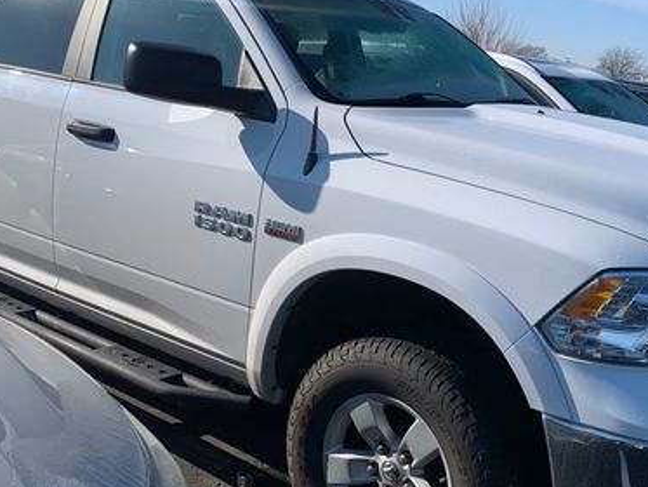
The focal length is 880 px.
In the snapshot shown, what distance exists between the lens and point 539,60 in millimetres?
7691

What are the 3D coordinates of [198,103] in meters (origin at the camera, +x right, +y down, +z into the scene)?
(-0.42, -0.47, 2.98)

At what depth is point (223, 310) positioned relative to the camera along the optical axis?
10.2ft

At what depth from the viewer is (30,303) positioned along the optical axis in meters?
4.15

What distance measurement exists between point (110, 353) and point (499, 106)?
5.99 feet

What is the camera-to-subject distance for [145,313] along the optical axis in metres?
3.46

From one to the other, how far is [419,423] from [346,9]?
1.88m

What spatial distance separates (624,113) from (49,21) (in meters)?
4.66

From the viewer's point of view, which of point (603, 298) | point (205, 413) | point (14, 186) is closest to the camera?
point (603, 298)

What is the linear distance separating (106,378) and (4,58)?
5.23ft

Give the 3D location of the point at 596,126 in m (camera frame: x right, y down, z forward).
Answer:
(1.06, -0.46, 3.39)

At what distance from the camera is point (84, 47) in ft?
12.4

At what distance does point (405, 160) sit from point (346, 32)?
1.00 meters

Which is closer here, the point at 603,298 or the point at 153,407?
the point at 603,298

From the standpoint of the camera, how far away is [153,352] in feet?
11.7

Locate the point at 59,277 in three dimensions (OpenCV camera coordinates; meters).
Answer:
(-1.13, 0.14, 3.84)

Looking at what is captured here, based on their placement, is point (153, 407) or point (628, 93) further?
point (628, 93)

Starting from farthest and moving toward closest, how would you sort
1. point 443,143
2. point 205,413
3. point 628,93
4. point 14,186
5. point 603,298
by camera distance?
1. point 628,93
2. point 14,186
3. point 205,413
4. point 443,143
5. point 603,298

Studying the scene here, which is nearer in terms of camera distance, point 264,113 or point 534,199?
point 534,199

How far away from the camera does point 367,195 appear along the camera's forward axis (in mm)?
2705

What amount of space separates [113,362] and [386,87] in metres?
1.47

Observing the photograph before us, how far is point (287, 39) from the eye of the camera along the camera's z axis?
3240mm

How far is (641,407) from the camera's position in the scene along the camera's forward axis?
2.21m
